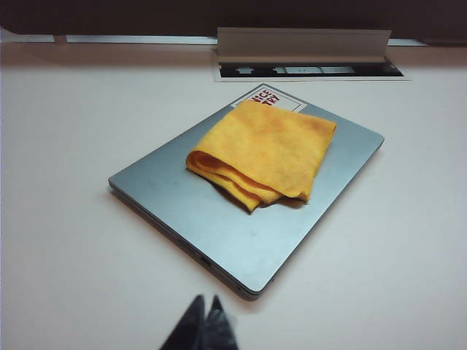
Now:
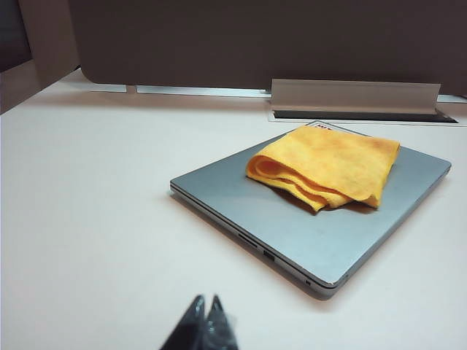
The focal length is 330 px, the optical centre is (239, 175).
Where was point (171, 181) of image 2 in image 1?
[109, 179]
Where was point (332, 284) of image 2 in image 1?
[258, 291]
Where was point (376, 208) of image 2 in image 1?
[306, 202]
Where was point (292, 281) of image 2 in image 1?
[227, 283]
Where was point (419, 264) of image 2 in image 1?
[338, 254]
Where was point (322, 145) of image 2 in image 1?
[263, 127]
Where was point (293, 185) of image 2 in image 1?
[231, 182]
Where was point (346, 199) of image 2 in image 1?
[280, 195]
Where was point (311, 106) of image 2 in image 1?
[260, 56]
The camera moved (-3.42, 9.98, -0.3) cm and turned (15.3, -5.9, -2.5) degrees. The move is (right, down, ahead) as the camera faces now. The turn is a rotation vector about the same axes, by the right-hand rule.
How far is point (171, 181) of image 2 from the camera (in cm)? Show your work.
Same point in image 1: (109, 179)
Lens distortion: small
Without the rotation = (109, 179) rotated by (-15.3, 5.9, 2.5) degrees = (141, 263)
Disparity in y = 263 - 181 = 82 px
Pixels from centre = 263 - 175 = 88 px
Depth = (focal length * move down - pixels from centre * move ahead) / disparity = (330 * 9.98 - 88 * (-0.3)) / 82 = (3293.4 - (-26.4)) / 82 = 3319.8 / 82 = 40.5 cm
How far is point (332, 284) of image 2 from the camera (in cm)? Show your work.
Same point in image 1: (258, 291)
Lens distortion: small
Without the rotation = (258, 291) rotated by (-15.3, 5.9, 2.5) degrees = (290, 407)
Disparity in y = 407 - 284 = 123 px
Pixels from centre = 407 - 175 = 232 px
Depth = (focal length * move down - pixels from centre * move ahead) / disparity = (330 * 9.98 - 232 * (-0.3)) / 123 = (3293.4 - (-69.6)) / 123 = 3363 / 123 = 27.3 cm
